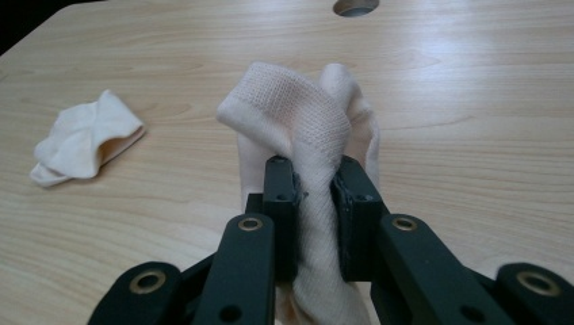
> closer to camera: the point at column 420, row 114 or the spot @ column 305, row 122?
The spot @ column 305, row 122, by the look of it.
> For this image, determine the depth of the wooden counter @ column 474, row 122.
19.8 centimetres from the camera.
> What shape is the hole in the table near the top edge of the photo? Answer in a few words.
Round
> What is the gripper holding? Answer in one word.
Fabric
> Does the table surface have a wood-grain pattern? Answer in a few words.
Yes, it does
